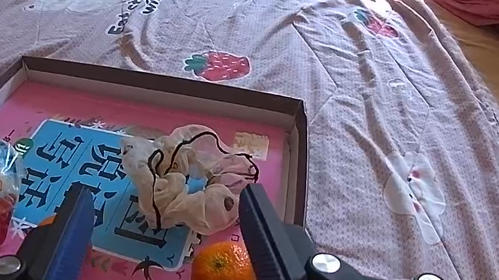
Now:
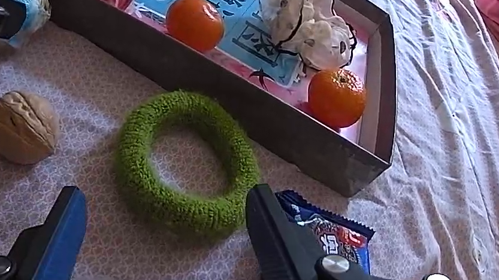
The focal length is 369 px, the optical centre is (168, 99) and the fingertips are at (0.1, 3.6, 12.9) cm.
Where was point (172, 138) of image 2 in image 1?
out of view
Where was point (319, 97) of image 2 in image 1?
out of view
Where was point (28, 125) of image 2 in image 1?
out of view
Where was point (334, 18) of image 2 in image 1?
[224, 154]
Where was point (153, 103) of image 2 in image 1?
out of view
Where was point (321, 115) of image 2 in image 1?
out of view
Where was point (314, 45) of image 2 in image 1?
[198, 209]
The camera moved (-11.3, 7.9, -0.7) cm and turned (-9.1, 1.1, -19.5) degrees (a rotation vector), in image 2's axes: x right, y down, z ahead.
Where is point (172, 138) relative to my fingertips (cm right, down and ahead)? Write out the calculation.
Match in image 1: out of view, so can't triangulate
Depth ≈ 19.3 cm
Right of the camera = (x − centre x) × depth / focal length = (172 − 168) × 19.3 / 369 = 0.2 cm
Down from the camera = (y − centre y) × depth / focal length = (138 − 99) × 19.3 / 369 = 2.0 cm
From the fingertips = (right, down, depth) − fingertips = (0.2, 2.0, 19.3) − (0.1, 3.6, 12.9) = (0.1, -1.6, 6.4) cm
Would closing now pinch that exact spot? no
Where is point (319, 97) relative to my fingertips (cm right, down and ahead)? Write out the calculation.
Match in image 1: out of view, so can't triangulate
Depth ≈ 21.8 cm
Right of the camera ≈ 9.5 cm
Down from the camera ≈ -0.1 cm
From the fingertips = (right, down, depth) − fingertips = (9.5, -0.1, 21.8) − (0.1, 3.6, 12.9) = (9.4, -3.7, 8.9) cm
Would closing now pinch that exact spot? no
